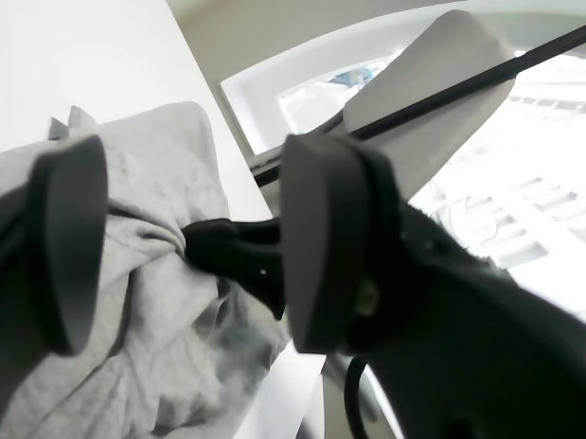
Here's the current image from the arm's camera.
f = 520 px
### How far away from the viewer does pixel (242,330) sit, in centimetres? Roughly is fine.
Depth: 41 cm.

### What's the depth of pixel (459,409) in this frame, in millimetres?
Somewhere near 79 mm.

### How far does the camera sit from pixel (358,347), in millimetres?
Maybe 97 mm.

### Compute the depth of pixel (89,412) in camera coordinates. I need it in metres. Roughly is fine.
It's about 0.22 m away.

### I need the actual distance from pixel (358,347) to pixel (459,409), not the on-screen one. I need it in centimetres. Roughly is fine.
About 2 cm, straight-line.

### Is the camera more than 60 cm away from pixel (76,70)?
no

